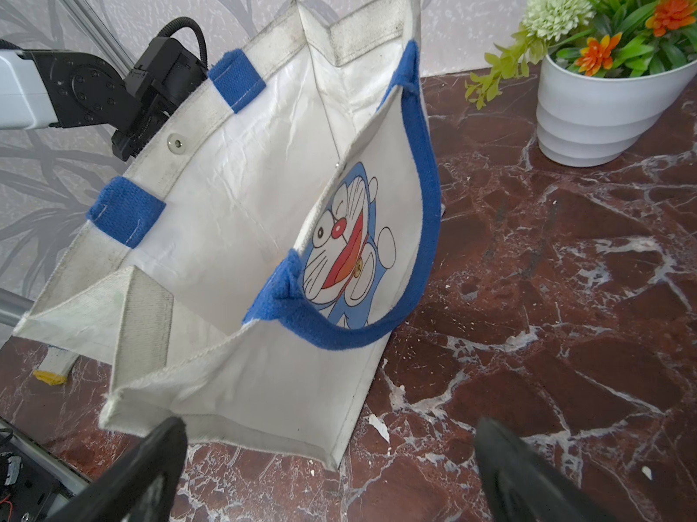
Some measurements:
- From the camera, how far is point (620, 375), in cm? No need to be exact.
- Around 27 cm.
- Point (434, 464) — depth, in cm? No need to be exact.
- 27 cm from the camera.
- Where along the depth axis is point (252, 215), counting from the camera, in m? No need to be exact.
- Looks like 0.31 m.
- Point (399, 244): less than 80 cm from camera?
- Yes
